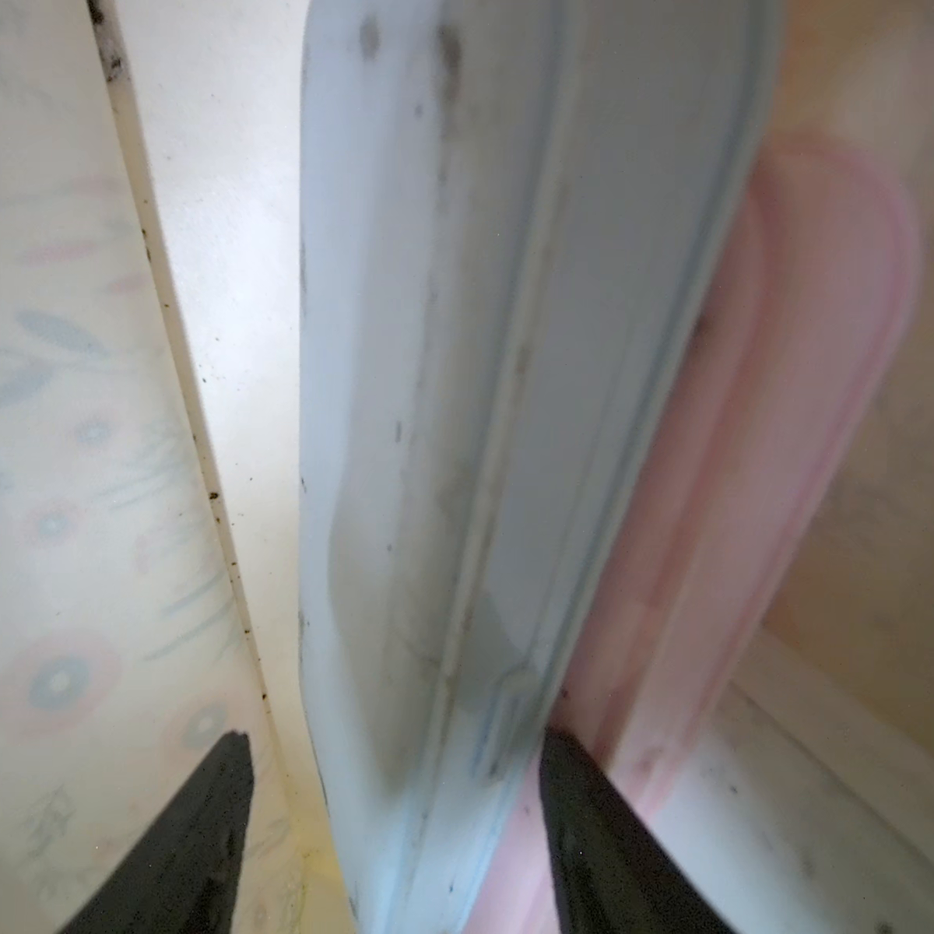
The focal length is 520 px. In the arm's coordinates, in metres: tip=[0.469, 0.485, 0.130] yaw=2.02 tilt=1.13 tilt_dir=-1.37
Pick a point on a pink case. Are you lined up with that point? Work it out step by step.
Pink case: at (631, 672)
Going straight down, the gripper lands at: (444, 743)
Offset right in the image ≈ 0.019 m
Offset up in the image ≈ 0.019 m
Image right, in the arm's axes = (cos(yaw), sin(yaw)) = (cos(2.02), sin(2.02)) = (-0.434, 0.901)
Image up, in the arm's axes = (-sin(yaw), cos(yaw)) = (-0.901, -0.434)
Move = offset right × image right + offset up × image up = 0.019 × (-0.434, 0.901) + 0.019 × (-0.901, -0.434) = (-0.025, 0.009) m
New position = tip + move = (0.469, 0.485) + (-0.025, 0.009) = (0.444, 0.494) m
Distance to move = √((-0.025)² + 0.009²) = 0.027 m
Lined up (within 0.02 m)? 0.027 ≥ 0.02, so no
